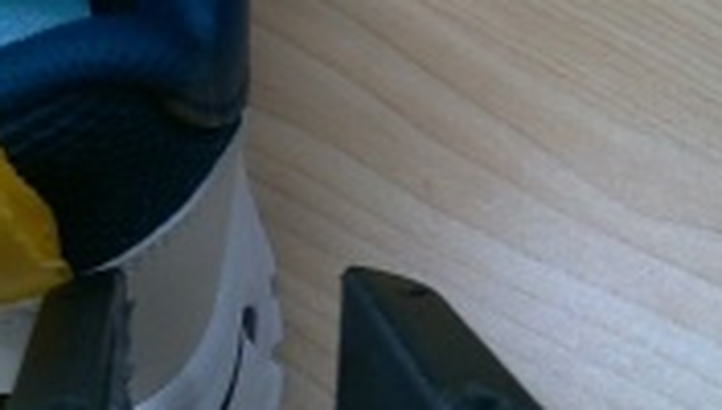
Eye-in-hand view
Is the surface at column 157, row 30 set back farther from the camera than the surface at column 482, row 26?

Nope

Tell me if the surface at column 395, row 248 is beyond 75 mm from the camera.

Yep

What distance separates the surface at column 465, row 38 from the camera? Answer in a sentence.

The surface at column 465, row 38 sits 209 mm from the camera.

